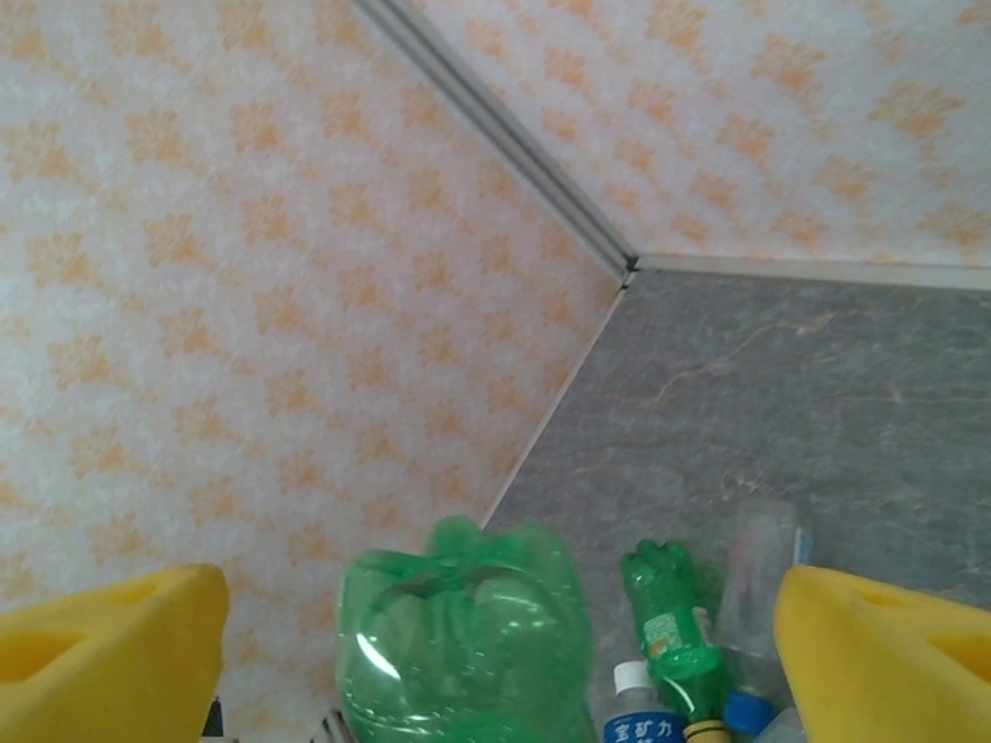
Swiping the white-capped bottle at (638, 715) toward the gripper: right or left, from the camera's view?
left
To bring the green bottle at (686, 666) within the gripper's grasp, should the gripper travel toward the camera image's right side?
yes
